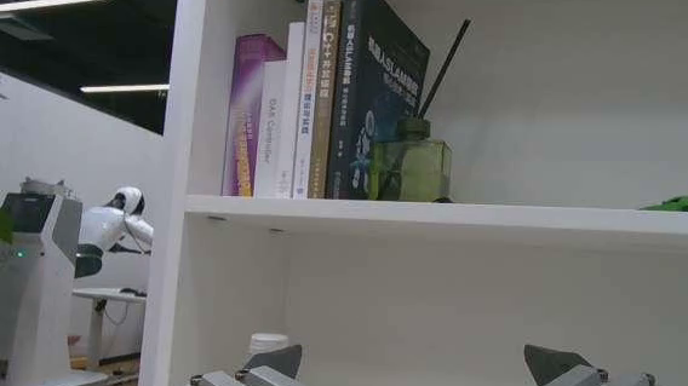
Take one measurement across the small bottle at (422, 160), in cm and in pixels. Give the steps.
True size ≈ 9.0 cm
Endpoints: (374, 157), (450, 162)
Size in the image = √((450 - 374)² + (162 - 157)²) = 76 px
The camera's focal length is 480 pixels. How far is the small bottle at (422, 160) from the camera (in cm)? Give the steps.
Distance from the camera = focal length · true size / size in the image = 480 · 9.0 / 76 = 56.8 cm
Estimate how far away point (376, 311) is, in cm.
68.5
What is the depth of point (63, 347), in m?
2.48
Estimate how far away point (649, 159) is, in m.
0.60
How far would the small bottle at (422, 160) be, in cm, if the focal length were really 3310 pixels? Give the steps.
Distance from the camera = focal length · true size / size in the image = 3310 · 9.0 / 76 = 392.0 cm
